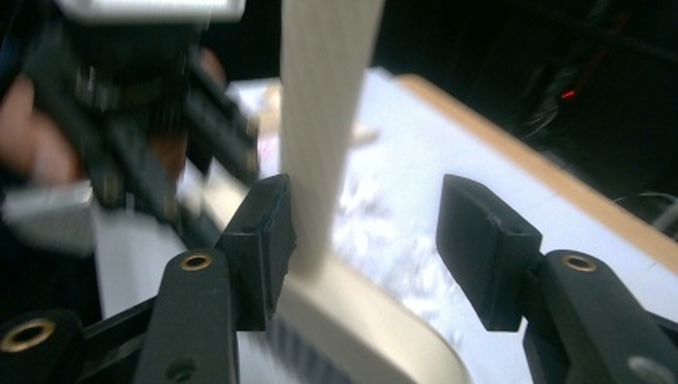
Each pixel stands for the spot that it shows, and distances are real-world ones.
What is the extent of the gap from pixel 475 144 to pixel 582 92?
1575 millimetres

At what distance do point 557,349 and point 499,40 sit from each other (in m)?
1.667

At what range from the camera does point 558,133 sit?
5.950 feet

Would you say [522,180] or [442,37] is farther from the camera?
[442,37]

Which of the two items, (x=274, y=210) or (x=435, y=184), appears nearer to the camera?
(x=274, y=210)

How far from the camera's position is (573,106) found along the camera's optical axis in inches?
67.71

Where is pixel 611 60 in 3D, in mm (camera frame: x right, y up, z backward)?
(1217, 591, -1528)

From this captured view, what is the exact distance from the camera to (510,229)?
0.241 feet

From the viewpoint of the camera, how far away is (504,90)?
5.192ft

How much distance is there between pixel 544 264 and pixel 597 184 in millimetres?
1991

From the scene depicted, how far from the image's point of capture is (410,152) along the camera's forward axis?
46.7cm

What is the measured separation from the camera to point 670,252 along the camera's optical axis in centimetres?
41.2

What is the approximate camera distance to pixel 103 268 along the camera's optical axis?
27.8 centimetres

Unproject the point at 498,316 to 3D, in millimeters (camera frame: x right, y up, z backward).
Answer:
(36, -28, -78)

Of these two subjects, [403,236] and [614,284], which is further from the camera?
[403,236]

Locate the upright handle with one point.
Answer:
(323, 120)

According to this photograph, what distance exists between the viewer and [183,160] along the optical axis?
208mm

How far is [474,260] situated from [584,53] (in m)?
1.996
